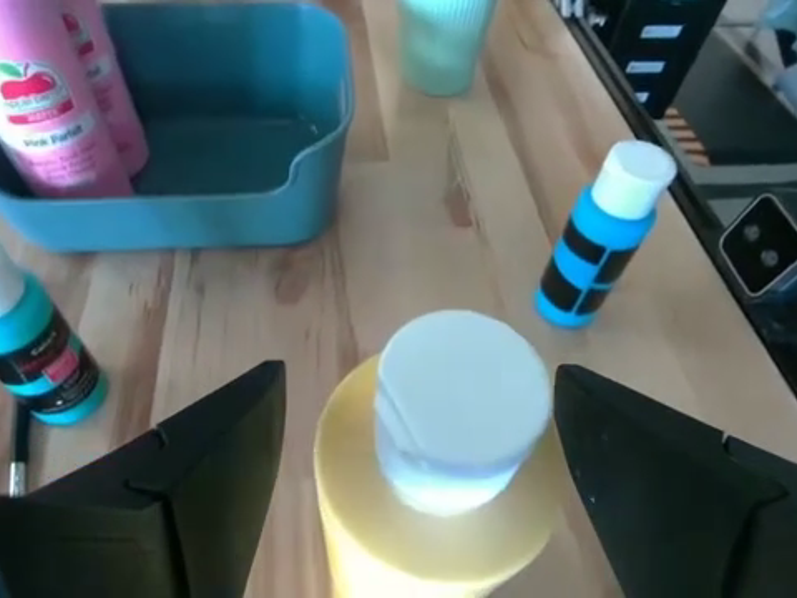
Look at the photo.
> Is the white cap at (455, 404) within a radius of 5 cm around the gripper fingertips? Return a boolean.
true
